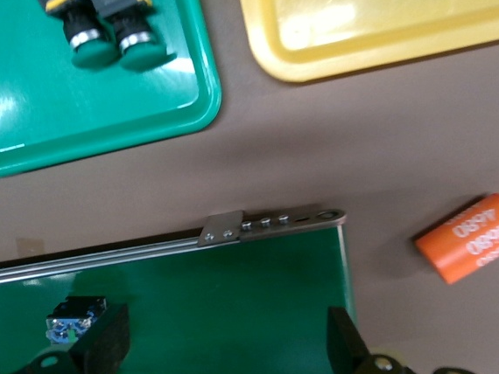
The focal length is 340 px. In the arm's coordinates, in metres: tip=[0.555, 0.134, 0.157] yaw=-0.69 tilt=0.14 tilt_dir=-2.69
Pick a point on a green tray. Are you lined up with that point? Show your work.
Green tray: at (44, 112)
Going straight down, the gripper lands at: (245, 240)
Gap right in the image: about -0.187 m
Gap up in the image: about 0.096 m
Image right, in the arm's axes = (cos(yaw), sin(yaw)) = (cos(-0.69), sin(-0.69)) = (0.771, -0.637)
Image up, in the arm's axes = (-sin(yaw), cos(yaw)) = (0.637, 0.771)
Move = gap right * image right + gap up * image up = -0.187 * (0.771, -0.637) + 0.096 * (0.637, 0.771) = (-0.083, 0.193) m
Goal = tip + move = (0.555, 0.134) + (-0.083, 0.193) = (0.472, 0.327) m
Length of the move = sqrt((-0.083)^2 + 0.193^2) = 0.210 m
Lined up (within 0.02 m)? 0.210 >= 0.02, so no
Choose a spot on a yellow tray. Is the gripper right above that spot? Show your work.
Yellow tray: at (312, 29)
Going straight down, the gripper lands at: (245, 240)
Gap right in the image: about 0.053 m
Gap up in the image: about 0.159 m
Image right, in the arm's axes = (cos(yaw), sin(yaw)) = (cos(-0.69), sin(-0.69)) = (0.771, -0.637)
Image up, in the arm's axes = (-sin(yaw), cos(yaw)) = (0.637, 0.771)
Move = gap right * image right + gap up * image up = 0.053 * (0.771, -0.637) + 0.159 * (0.637, 0.771) = (0.142, 0.089) m
Goal = tip + move = (0.555, 0.134) + (0.142, 0.089) = (0.697, 0.223) m
Length of the move = sqrt(0.142^2 + 0.089^2) = 0.168 m
Lined up (within 0.02 m)? 0.168 >= 0.02, so no
